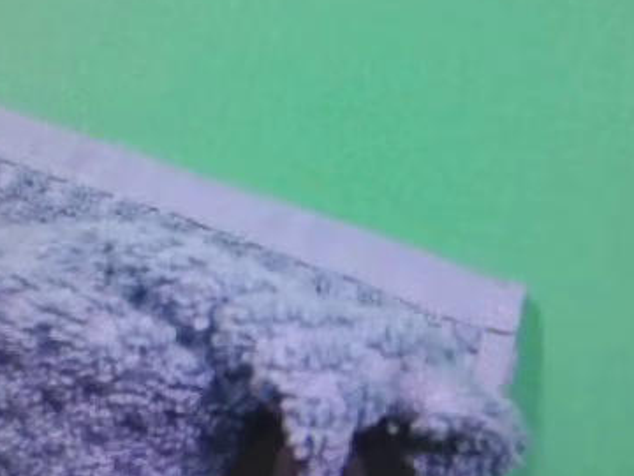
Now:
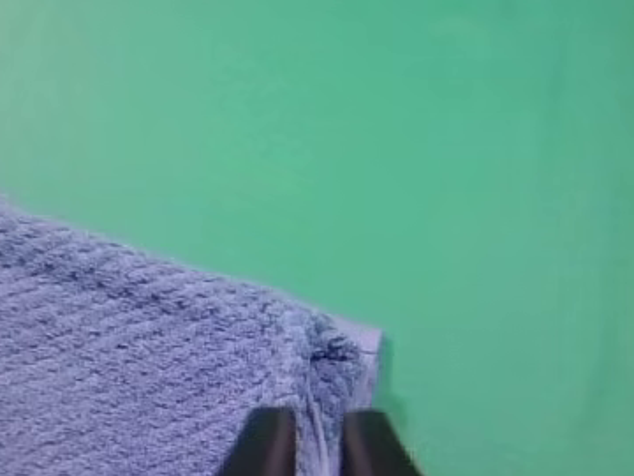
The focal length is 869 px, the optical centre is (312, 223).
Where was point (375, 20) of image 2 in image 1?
out of view
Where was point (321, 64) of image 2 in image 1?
out of view
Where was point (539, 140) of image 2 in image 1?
out of view
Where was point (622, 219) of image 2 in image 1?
out of view
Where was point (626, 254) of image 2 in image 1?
out of view
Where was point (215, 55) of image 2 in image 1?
out of view
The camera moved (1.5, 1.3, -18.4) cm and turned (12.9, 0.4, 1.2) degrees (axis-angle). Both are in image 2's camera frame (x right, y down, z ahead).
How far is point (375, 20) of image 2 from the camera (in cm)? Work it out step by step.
In image 1: out of view, so can't triangulate
Estimated depth ≈ 44.8 cm
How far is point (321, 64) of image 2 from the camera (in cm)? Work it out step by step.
In image 1: out of view, so can't triangulate
Estimated depth ≈ 43.6 cm
